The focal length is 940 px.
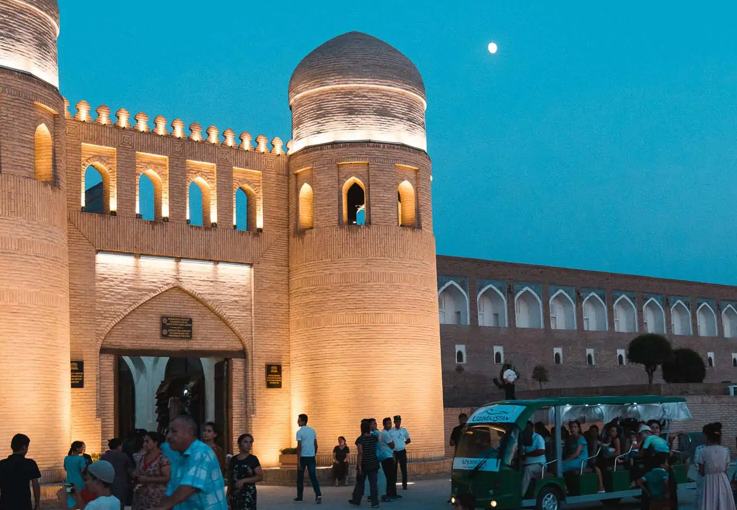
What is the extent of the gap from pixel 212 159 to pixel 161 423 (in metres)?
6.35

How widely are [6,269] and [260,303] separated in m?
6.05

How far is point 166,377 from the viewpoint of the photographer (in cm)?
2184

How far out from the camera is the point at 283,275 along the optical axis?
69.2 feet

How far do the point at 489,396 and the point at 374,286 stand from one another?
69.7 ft

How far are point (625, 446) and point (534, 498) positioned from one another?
2416 mm

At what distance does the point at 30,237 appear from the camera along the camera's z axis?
53.9ft

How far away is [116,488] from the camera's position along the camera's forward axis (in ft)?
34.6

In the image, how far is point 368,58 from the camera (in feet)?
69.8

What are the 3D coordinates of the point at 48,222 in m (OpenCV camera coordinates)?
(-5.67, -0.57, 16.87)

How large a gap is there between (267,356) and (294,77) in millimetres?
6520

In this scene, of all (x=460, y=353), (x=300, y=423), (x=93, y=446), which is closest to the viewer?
(x=300, y=423)

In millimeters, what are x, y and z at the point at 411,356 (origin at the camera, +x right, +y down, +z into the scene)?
(945, 2235, 20423)

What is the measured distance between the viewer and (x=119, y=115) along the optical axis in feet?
64.0

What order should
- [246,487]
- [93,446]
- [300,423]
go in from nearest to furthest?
[246,487], [300,423], [93,446]

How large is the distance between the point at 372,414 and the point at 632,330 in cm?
3213

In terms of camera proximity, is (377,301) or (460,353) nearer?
(377,301)

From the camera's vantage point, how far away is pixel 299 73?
72.0 feet

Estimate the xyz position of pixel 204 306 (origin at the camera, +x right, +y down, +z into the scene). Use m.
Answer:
(-3.51, 1.12, 20.10)

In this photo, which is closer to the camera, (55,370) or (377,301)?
(55,370)

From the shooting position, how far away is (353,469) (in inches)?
768

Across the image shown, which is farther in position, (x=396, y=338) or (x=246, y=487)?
(x=396, y=338)

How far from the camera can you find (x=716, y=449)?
28.5ft
